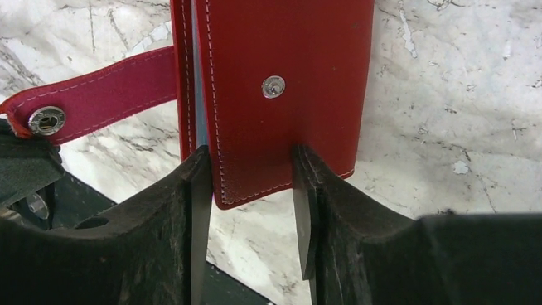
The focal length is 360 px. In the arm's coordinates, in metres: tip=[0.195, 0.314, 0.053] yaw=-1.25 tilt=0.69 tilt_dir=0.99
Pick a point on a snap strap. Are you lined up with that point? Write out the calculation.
Snap strap: pixel (99, 98)
Spot straight below the gripper: (254, 152)
Error right in the picture ≈ -0.029 m
Error up in the picture ≈ 0.034 m
Picture right, in the arm's axes = (cos(yaw), sin(yaw)) = (cos(-1.25), sin(-1.25)) = (0.315, -0.949)
Picture up, in the arm's axes = (-sin(yaw), cos(yaw)) = (0.949, 0.315)
Move = error right · picture right + error up · picture up = -0.029 · (0.315, -0.949) + 0.034 · (0.949, 0.315) = (0.023, 0.038) m
New position = tip + move = (0.195, 0.314) + (0.023, 0.038) = (0.218, 0.352) m
Distance to move = √(0.023² + 0.038²) = 0.044 m
Lined up (within 0.02 m)? 0.044 ≥ 0.02, so no
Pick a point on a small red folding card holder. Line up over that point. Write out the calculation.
Small red folding card holder: pixel (282, 31)
Spot straight below the gripper: (254, 152)
Error right in the picture ≈ 0.014 m
Error up in the picture ≈ 0.051 m
Picture right, in the arm's axes = (cos(yaw), sin(yaw)) = (cos(-1.25), sin(-1.25)) = (0.315, -0.949)
Picture up, in the arm's axes = (-sin(yaw), cos(yaw)) = (0.949, 0.315)
Move = error right · picture right + error up · picture up = 0.014 · (0.315, -0.949) + 0.051 · (0.949, 0.315) = (0.053, 0.003) m
New position = tip + move = (0.195, 0.314) + (0.053, 0.003) = (0.248, 0.317) m
Distance to move = √(0.053² + 0.003²) = 0.053 m
Lined up to begin with (within 0.02 m)? 0.053 ≥ 0.02, so no
